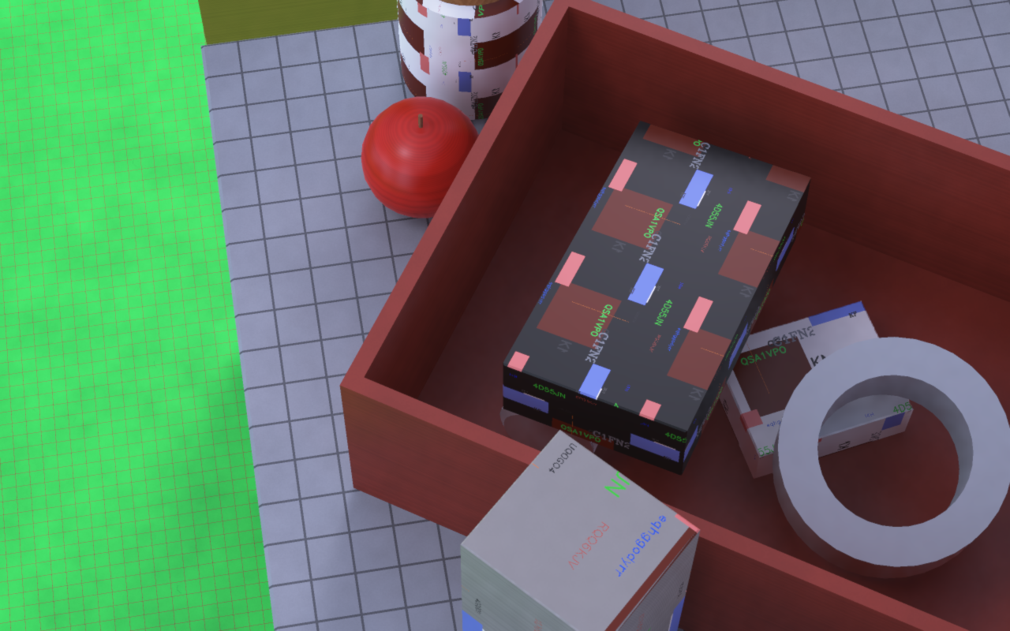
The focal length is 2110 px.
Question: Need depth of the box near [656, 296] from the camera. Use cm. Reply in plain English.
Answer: The image puts the box near [656, 296] at a depth of 104.9 centimetres.

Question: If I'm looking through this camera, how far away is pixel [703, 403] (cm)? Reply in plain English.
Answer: Pixel [703, 403] is at a depth of 101.7 centimetres.

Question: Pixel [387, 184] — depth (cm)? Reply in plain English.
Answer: As far as I can tell, pixel [387, 184] is 115.3 centimetres from the camera.

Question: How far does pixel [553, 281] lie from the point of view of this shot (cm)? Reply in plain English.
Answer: Relative to the camera, pixel [553, 281] sits at a depth of 105.4 centimetres.

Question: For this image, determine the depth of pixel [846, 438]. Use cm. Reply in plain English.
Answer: Pixel [846, 438] has a depth from the camera of 110.8 centimetres.

